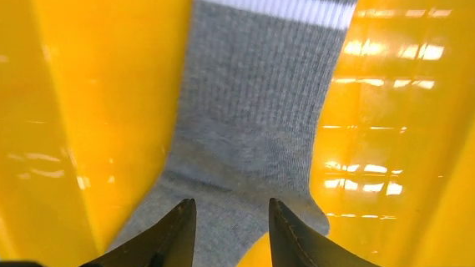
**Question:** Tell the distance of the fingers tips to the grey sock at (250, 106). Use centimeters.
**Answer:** 5.2

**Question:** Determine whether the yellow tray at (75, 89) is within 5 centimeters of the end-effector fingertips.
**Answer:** nope

